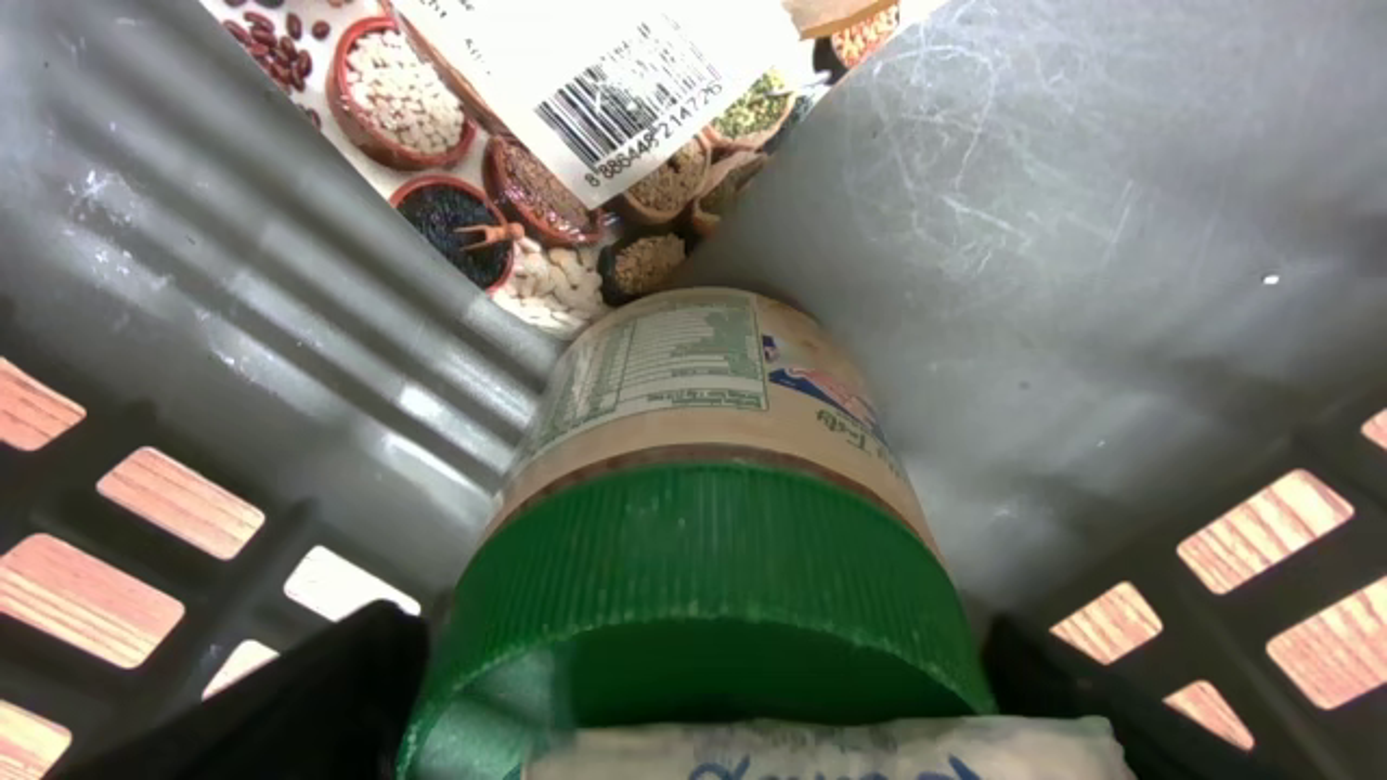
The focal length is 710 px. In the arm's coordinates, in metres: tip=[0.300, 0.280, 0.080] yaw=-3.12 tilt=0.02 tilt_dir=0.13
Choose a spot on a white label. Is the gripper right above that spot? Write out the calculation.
White label: pixel (603, 76)
Spot straight below the gripper: (697, 429)
Gap right in the image: about -0.013 m
Gap up in the image: about 0.069 m
Image right, in the arm's axes = (cos(yaw), sin(yaw)) = (cos(-3.12), sin(-3.12)) = (-1.000, -0.022)
Image up, in the arm's axes = (-sin(yaw), cos(yaw)) = (0.022, -1.000)
Move = gap right * image right + gap up * image up = -0.013 * (-1.000, -0.022) + 0.069 * (0.022, -1.000) = (0.015, -0.069) m
Target = tip + move = (0.300, 0.280) + (0.015, -0.069) = (0.315, 0.211) m
Length of the move = sqrt(0.015^2 + (-0.069)^2) = 0.071 m
Lined up (within 0.02 m)? 0.071 >= 0.02, so no
